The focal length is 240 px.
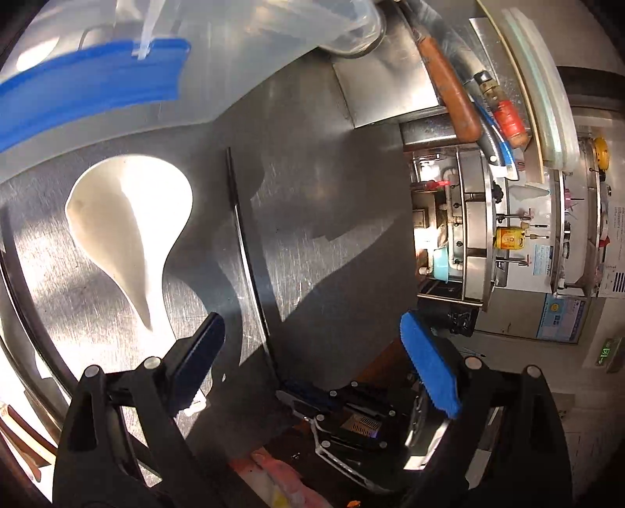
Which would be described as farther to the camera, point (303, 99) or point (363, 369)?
point (363, 369)

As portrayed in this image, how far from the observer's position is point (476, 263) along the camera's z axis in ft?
5.431

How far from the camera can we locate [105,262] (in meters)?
0.105

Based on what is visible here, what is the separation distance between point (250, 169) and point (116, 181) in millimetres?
117

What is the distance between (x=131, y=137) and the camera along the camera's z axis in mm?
126

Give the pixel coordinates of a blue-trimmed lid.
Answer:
(97,82)

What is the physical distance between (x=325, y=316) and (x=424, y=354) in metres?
0.190

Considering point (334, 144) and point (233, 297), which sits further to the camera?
point (334, 144)

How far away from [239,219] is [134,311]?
114mm

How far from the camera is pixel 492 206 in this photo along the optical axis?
144.9cm

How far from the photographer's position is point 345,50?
0.605ft

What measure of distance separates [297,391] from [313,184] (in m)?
0.211

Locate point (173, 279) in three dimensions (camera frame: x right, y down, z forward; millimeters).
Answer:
(-104, 21, 159)

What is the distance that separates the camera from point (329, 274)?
268mm

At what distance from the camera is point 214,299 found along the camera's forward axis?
183 millimetres

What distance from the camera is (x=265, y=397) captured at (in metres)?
0.218

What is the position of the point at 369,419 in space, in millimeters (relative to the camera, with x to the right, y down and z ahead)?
(51, 148, 170)

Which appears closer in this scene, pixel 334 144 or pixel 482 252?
pixel 334 144
